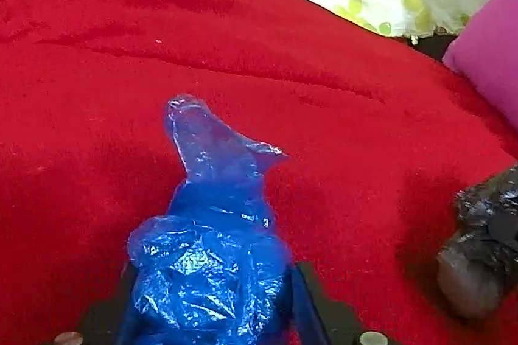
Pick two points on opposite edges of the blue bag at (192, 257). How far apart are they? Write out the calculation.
Real size ≈ 4.9 cm
Edges: (131, 260), (289, 254)
Size in the image = sqrt((289 - 131)^2 + (260 - 254)^2) = 158 px
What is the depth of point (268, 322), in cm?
10.0
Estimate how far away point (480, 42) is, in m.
0.442
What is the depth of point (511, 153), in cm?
33.2
